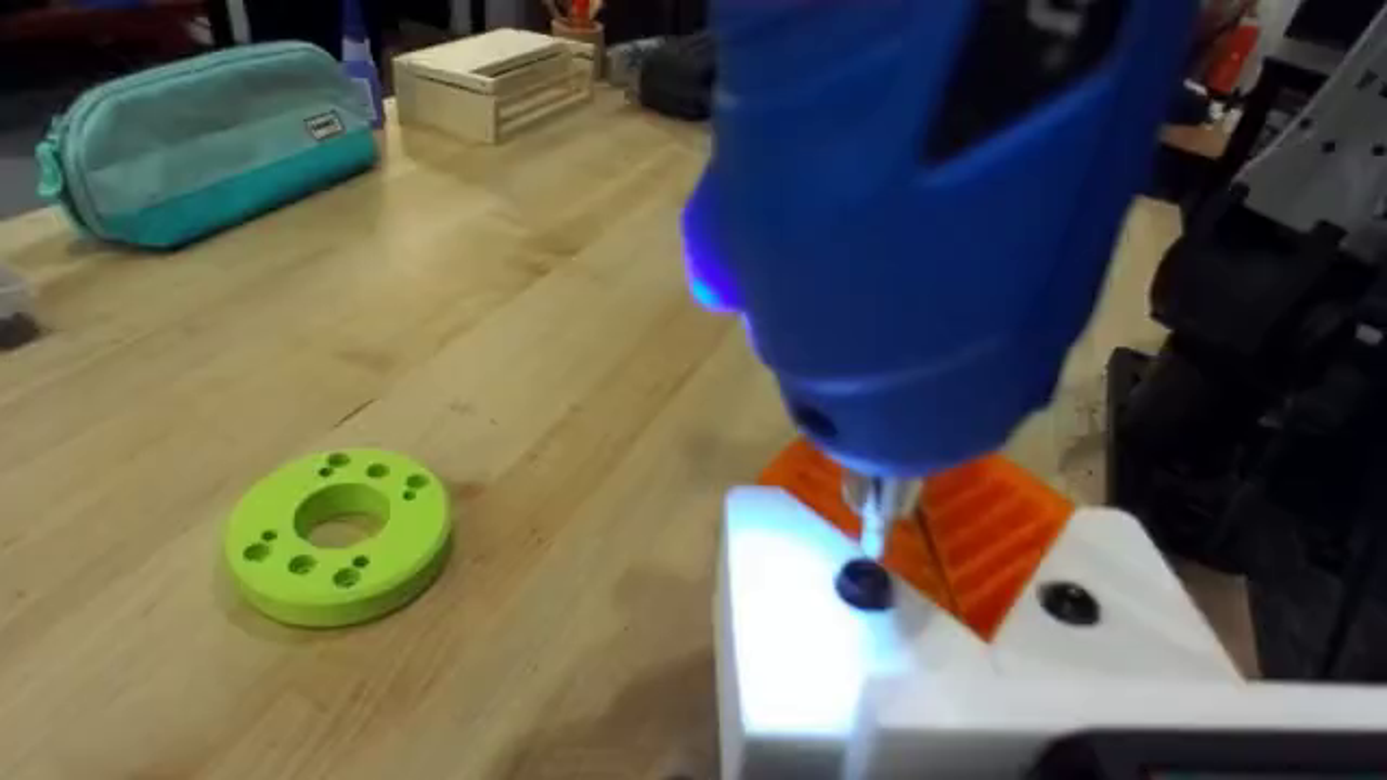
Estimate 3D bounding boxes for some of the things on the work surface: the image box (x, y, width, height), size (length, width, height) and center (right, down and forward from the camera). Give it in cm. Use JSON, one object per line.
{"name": "lime green plastic ring", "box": [223, 448, 228, 178], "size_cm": [8.6, 8.2, 2.1], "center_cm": [-15.0, 6.5, 33.8]}

